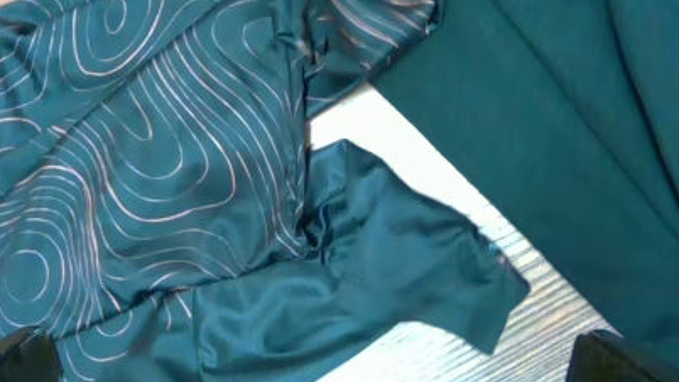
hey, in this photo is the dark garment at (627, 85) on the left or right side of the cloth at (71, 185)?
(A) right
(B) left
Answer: A
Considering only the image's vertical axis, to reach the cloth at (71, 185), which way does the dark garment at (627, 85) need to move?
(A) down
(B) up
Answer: A
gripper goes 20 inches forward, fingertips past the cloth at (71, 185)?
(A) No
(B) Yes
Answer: B
